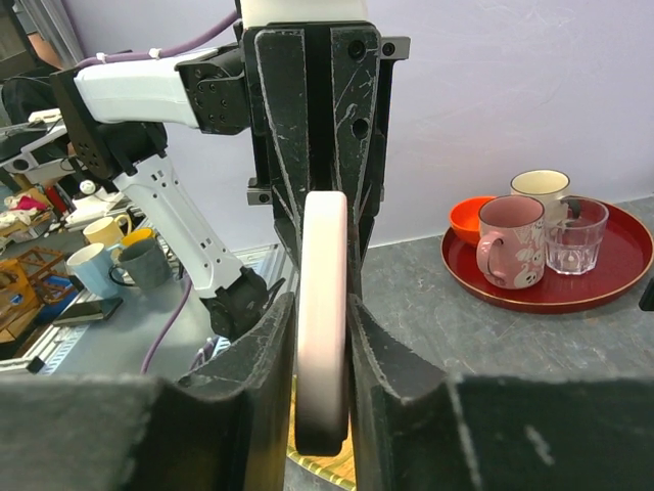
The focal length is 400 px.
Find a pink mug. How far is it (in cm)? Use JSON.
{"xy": [512, 242], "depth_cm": 54.1}
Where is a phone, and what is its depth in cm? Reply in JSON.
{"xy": [85, 312], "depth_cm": 84.7}
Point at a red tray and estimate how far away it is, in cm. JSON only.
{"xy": [627, 244], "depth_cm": 60.6}
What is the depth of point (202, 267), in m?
0.53
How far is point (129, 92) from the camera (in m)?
0.38
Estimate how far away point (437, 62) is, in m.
0.67
